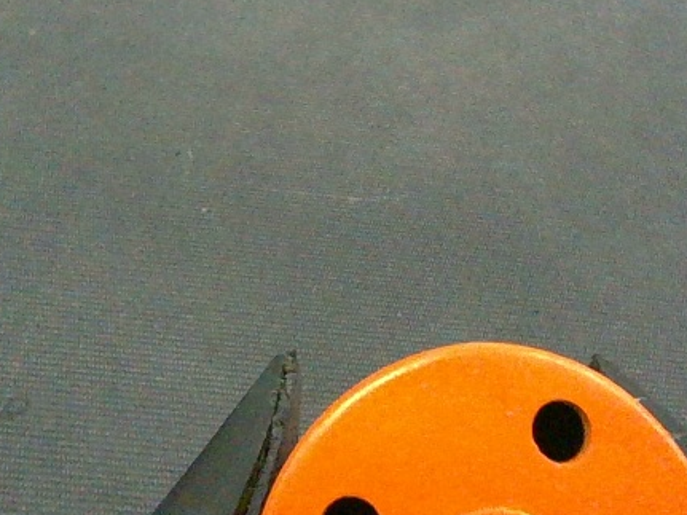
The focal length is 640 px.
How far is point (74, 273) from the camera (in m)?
0.271
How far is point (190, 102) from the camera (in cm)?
33.7
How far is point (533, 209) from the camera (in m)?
0.315
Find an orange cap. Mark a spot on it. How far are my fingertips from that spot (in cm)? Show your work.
Where the fingertips would meet: at (426, 347), depth ≈ 10.1 cm
Orange cap: at (488, 467), depth ≈ 6.4 cm
Ahead = object depth − fingertip depth = 6.4 − 10.1 = -3.7 cm
Right of the fingertips ≈ 0.3 cm
Down from the fingertips ≈ 0.4 cm
Total distance = √(ahead² + right² + down²) = √((-3.7)² + 0.3² + 0.4²) = 3.7 cm
